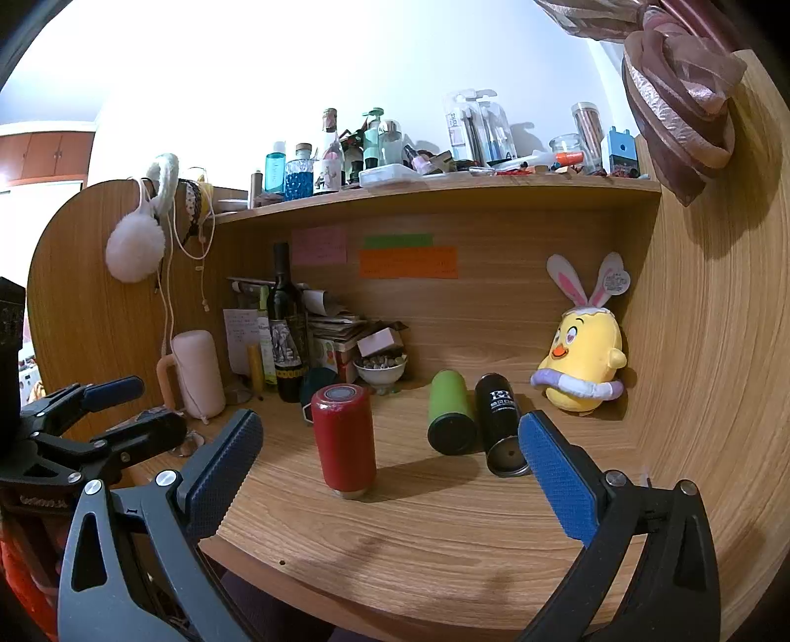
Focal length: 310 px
(1) In top-left-origin pixel coordinates, would checking whether the y of the wine bottle located at x=286, y=308 exceeds the y of the green cup return true?
Options: yes | no
Solution: no
(2) To push the wine bottle located at x=286, y=308 toward the yellow plush chick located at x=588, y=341, which side of the wine bottle located at x=286, y=308 does my hand go on, right or left, from the camera's view?
Options: right | left
Solution: left
(3) A box must be placed so both the yellow plush chick and the wine bottle located at x=286, y=308 are to its left in the image. Which one should it sit just beside, the wine bottle located at x=286, y=308 or the yellow plush chick?
Options: the wine bottle | the yellow plush chick
Solution: the yellow plush chick
(4) If the items were numbered upward starting from the bottom of the picture, which of the wine bottle located at x=286, y=308 or the green cup gets the smaller number?
Options: the wine bottle | the green cup
Solution: the green cup
